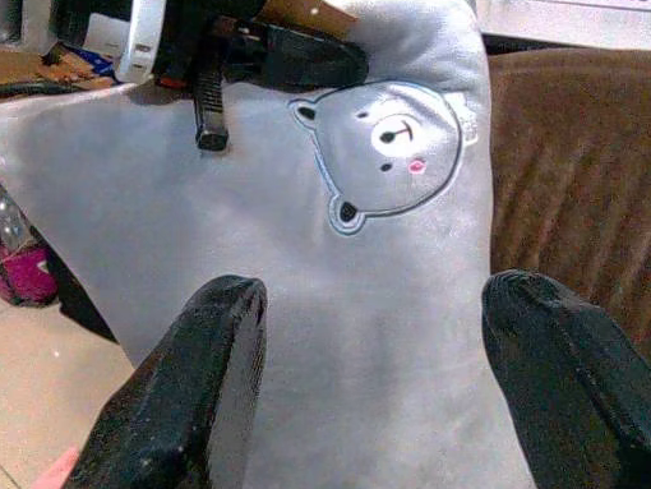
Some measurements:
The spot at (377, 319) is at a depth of 11 in.
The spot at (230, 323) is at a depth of 3 in.
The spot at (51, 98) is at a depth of 10 in.
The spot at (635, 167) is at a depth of 21 in.
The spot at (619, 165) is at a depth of 21 in.
